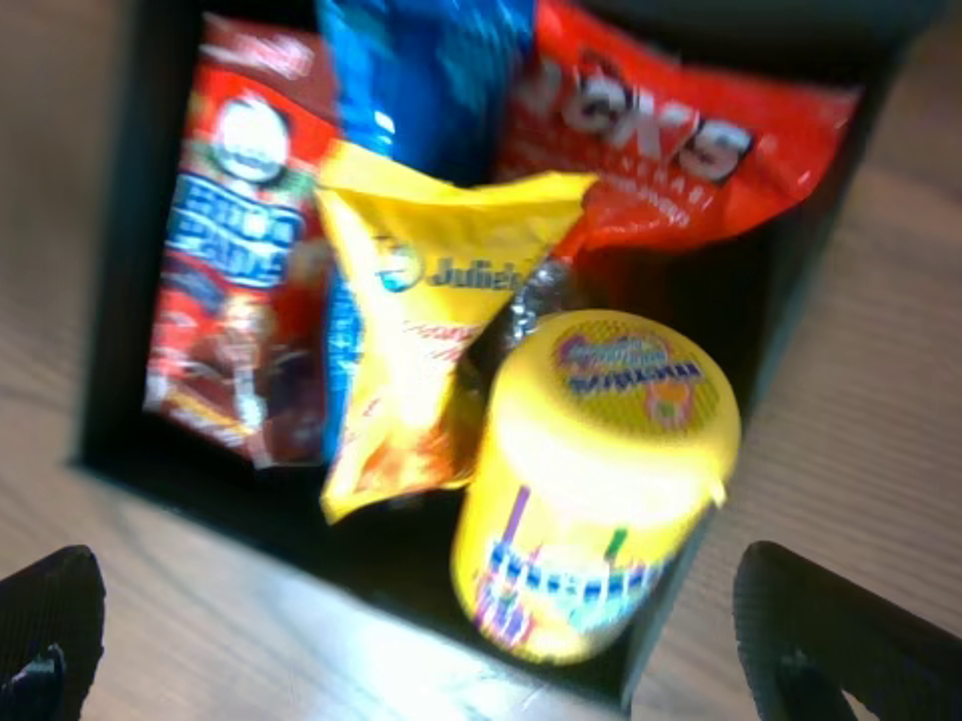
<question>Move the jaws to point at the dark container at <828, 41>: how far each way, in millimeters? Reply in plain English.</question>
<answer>Depth aside, aligning with the dark container at <828, 41> needs a move of 128 millimeters right and 78 millimeters up.</answer>
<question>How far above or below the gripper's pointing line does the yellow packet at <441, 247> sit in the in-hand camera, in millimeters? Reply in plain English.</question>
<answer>In the wrist camera image, the vertical offset of the yellow packet at <441, 247> from the gripper's pointing line is 30 millimeters up.</answer>
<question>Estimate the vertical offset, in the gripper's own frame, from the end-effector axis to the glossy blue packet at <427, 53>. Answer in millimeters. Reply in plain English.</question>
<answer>In the gripper's frame, the vertical correction needed to align with the glossy blue packet at <427, 53> is 73 millimeters up.</answer>
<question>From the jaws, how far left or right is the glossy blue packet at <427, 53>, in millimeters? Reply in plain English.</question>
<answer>The TCP must translate sideways to align with the glossy blue packet at <427, 53>, by 4 millimeters right.</answer>
